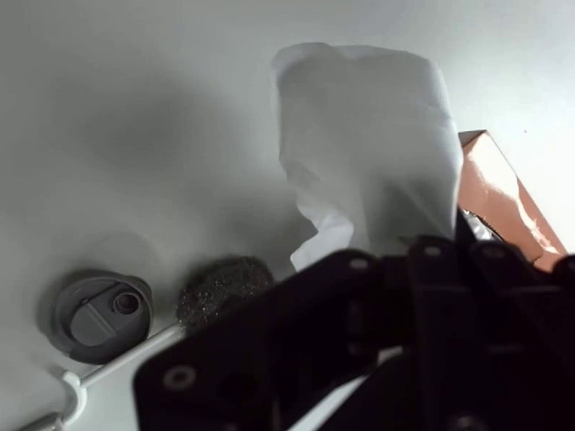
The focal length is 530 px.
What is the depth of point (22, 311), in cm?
48.7
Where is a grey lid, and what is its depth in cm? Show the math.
Position in the image: (102, 317)
Edge pixels: (51, 312), (151, 323)
Size in pixels = sqrt((151 - 51)^2 + (323 - 312)^2) = 101 px
True size ≈ 8.6 cm
Distance from the camera = focal length * true size / size in pixels = 530 * 8.6 / 101 = 45.1 cm
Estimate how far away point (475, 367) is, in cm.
8.2
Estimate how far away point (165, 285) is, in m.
0.508
